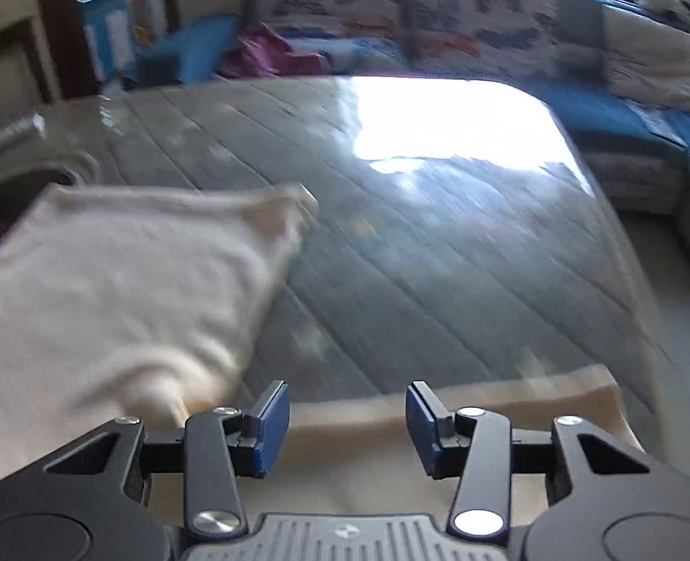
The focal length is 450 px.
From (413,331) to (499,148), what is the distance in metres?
0.243

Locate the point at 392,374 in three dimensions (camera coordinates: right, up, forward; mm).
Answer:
(25, -49, 231)

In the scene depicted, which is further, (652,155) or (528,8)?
(528,8)

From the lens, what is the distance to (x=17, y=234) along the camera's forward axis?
33.3 centimetres

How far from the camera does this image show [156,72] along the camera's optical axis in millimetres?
1171

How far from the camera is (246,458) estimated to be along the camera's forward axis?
90mm

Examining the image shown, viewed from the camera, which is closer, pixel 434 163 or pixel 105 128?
pixel 434 163

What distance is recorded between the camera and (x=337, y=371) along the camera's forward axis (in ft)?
0.769

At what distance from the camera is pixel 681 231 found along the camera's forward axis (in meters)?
1.255

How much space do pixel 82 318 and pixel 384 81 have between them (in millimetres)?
450

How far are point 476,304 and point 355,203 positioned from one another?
0.129 meters

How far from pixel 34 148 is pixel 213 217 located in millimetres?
388

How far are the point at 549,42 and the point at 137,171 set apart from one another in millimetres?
1695

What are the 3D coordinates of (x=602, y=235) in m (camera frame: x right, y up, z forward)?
(0.200, 0.035, 0.307)

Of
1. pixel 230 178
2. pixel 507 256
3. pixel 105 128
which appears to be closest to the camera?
pixel 507 256

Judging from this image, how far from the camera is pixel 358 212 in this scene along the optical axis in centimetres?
33.5

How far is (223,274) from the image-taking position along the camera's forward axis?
0.914 ft

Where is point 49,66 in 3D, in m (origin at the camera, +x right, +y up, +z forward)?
(-1.667, 1.208, 1.906)

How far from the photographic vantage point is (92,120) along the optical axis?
1.713 feet

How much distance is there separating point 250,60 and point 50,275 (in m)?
1.276

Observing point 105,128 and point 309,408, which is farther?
point 105,128

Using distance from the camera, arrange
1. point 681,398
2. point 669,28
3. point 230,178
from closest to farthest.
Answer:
point 681,398 < point 230,178 < point 669,28

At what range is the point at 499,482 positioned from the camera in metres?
0.066
